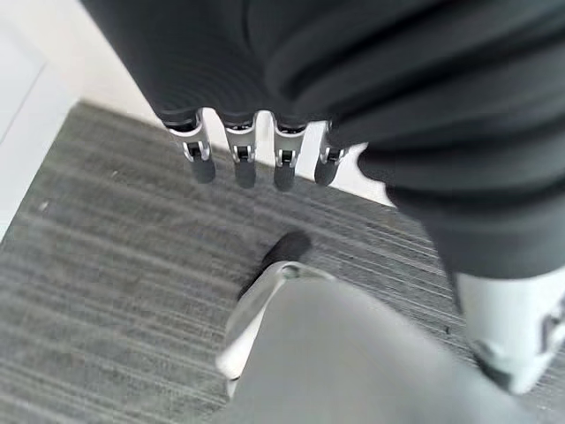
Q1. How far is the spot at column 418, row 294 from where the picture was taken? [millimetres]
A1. 578 millimetres

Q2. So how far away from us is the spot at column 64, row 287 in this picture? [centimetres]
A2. 52.9 centimetres

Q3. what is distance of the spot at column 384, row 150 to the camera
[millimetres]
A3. 69 millimetres

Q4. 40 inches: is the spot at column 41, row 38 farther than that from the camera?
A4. no

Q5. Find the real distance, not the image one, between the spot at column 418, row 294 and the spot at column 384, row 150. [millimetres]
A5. 586 millimetres

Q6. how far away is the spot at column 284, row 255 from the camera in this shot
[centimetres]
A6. 53.9 centimetres

